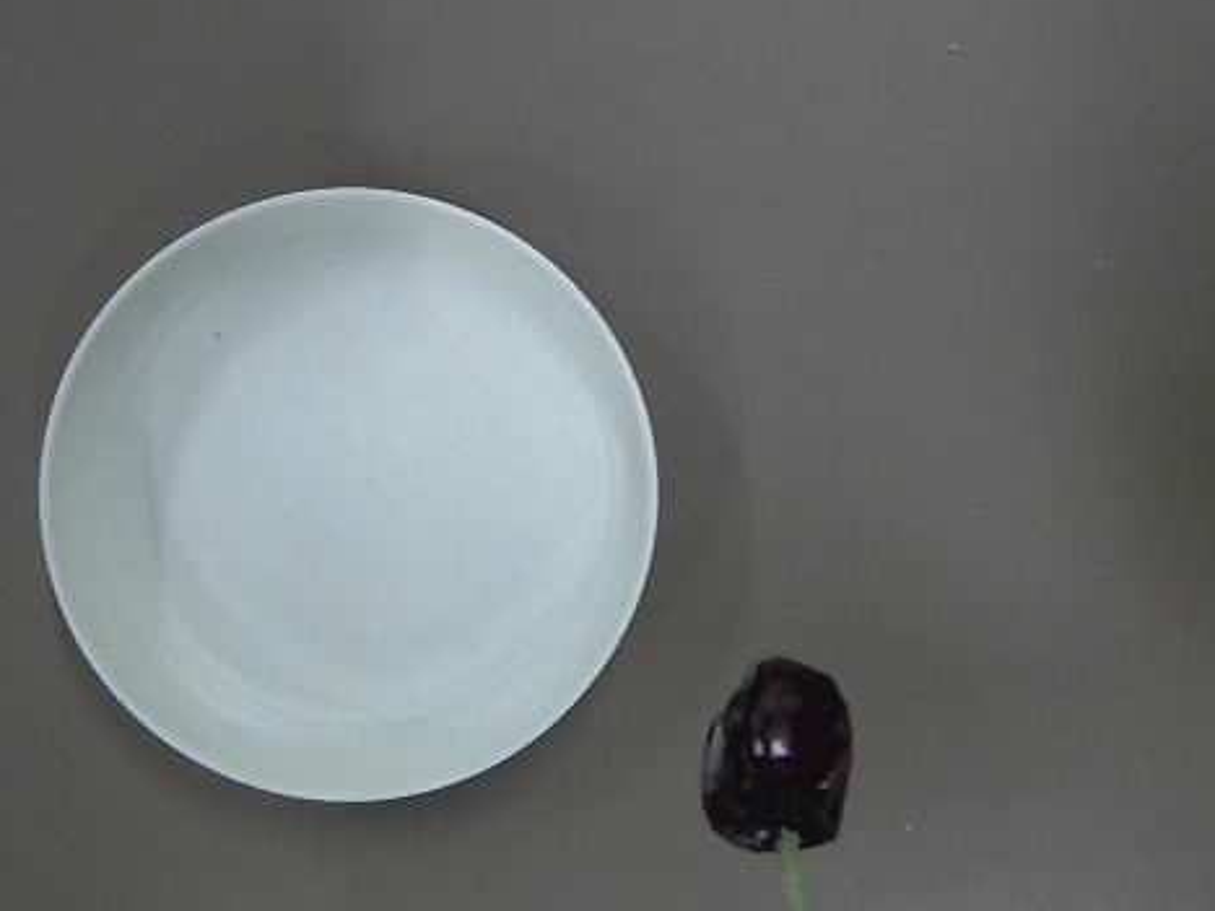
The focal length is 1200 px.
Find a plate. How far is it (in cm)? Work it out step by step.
Location: (349, 463)
Edges: (40, 495), (655, 495)
Size in pixels = 655 - 40 = 615 px
True size ≈ 19.7 cm
Distance = focal length * true size / size in pixels = 1200 * 19.7 / 615 = 38.4 cm
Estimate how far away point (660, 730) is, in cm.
41.8
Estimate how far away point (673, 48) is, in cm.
41.8
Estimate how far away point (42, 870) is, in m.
0.411
